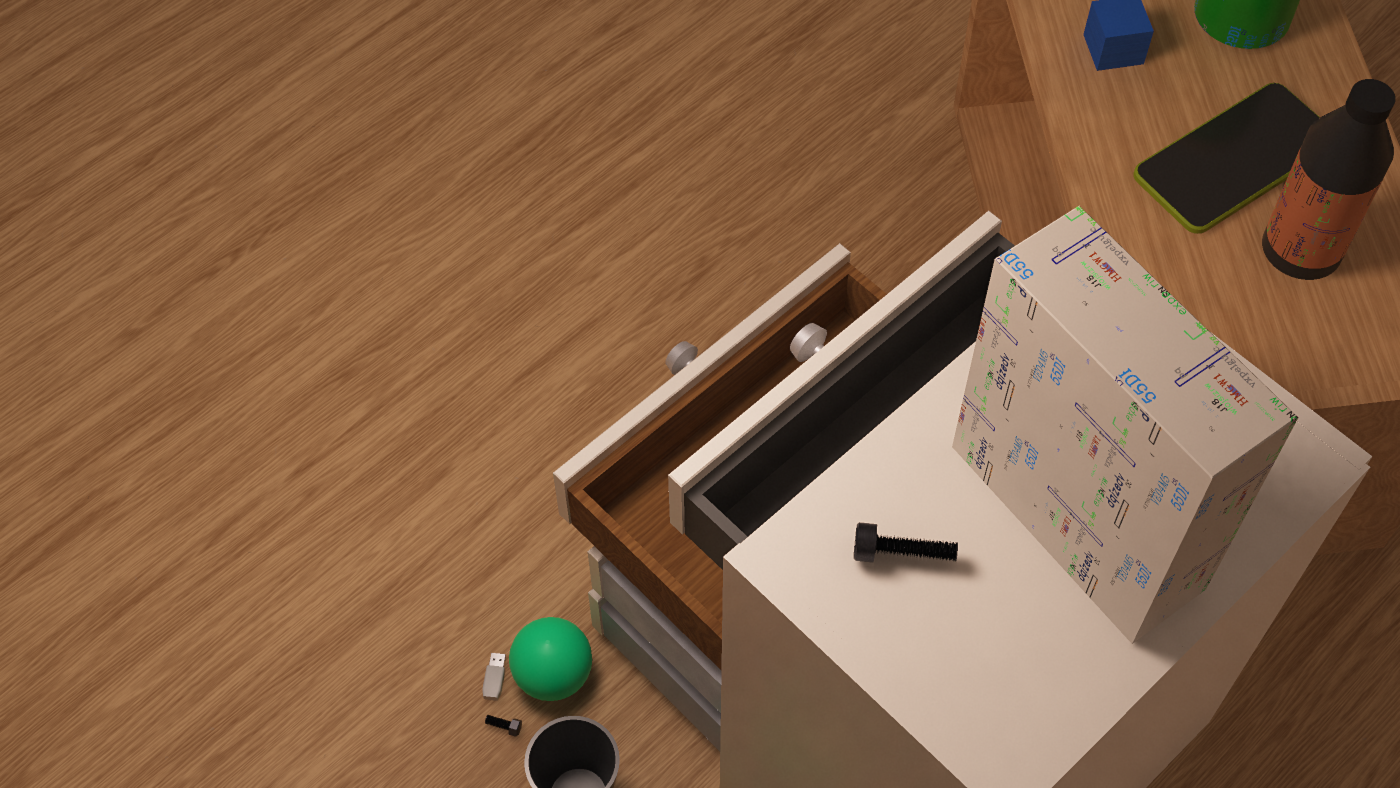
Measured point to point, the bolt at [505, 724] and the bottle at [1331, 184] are 0.75 meters apart.
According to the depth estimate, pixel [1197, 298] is 1.40 meters from the camera.
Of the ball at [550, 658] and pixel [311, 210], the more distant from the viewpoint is pixel [311, 210].
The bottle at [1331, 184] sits 1.31 meters from the camera.
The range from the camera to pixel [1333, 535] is 1.54 meters.
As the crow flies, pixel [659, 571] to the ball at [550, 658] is 0.19 meters.
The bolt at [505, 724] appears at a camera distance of 1.49 meters.
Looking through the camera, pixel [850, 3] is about 1.90 meters away.
